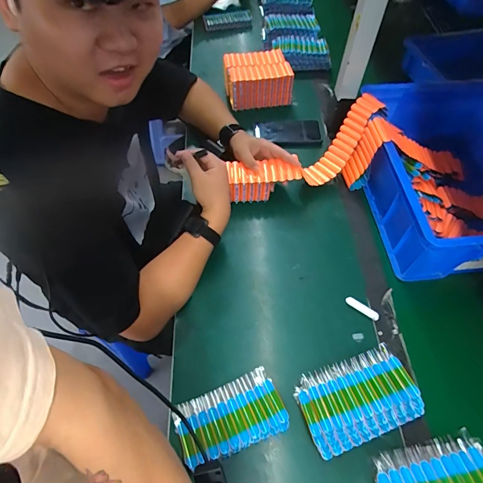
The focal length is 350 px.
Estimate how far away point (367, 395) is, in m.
0.502
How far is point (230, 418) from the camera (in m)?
0.501
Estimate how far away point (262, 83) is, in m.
0.867
